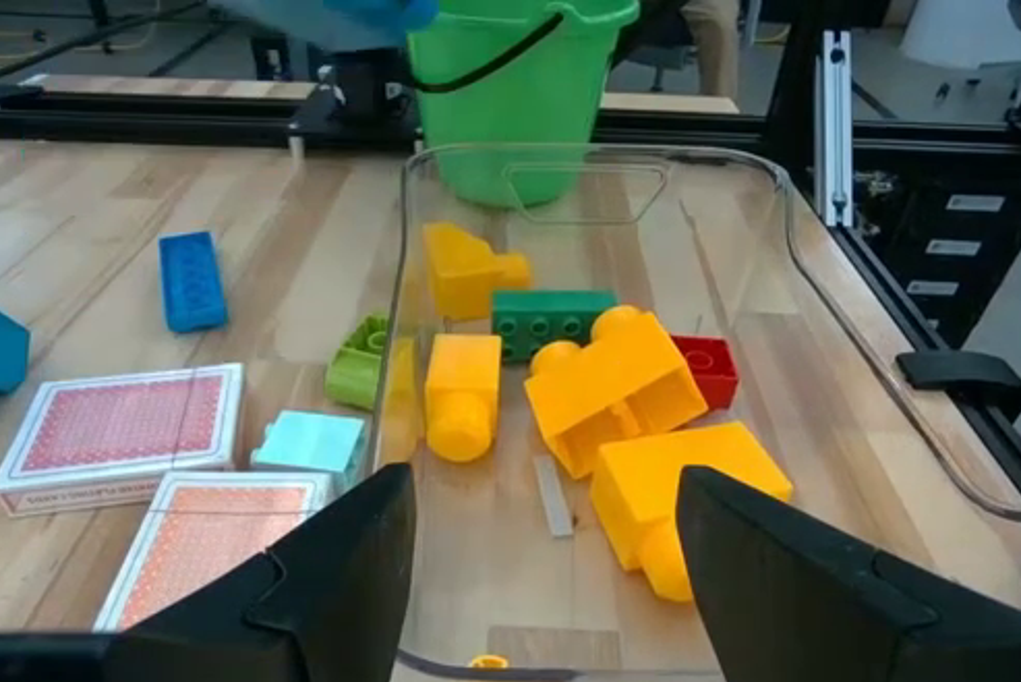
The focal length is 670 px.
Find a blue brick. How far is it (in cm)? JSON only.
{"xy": [191, 282], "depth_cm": 37.9}
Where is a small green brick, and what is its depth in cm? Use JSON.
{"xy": [541, 318], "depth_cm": 32.9}
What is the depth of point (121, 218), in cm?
47.8
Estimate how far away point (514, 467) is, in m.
0.300
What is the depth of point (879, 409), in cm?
33.8
